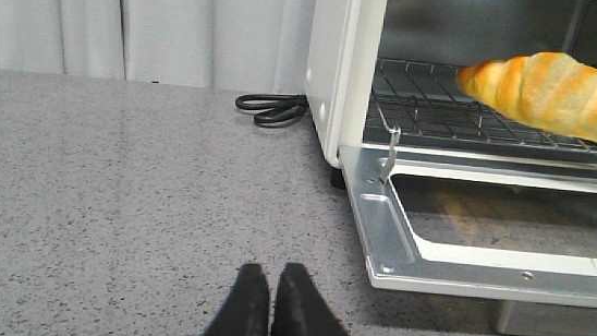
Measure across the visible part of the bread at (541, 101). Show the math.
Actual size ≈ 5.5 cm
Edges: (535, 127), (554, 53)
Size in pixels = √((554 - 535)² + (127 - 53)²) = 76 px
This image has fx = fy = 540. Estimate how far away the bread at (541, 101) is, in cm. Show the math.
Depth = focal length × actual size / size in pixels = 540 × 5.5 / 76 = 39.1 cm
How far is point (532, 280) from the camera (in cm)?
28.0
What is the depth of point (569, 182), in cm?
40.4
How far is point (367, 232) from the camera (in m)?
0.306
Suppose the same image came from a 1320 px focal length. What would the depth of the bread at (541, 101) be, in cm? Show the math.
Depth = focal length × actual size / size in pixels = 1320 × 5.5 / 76 = 95.5 cm
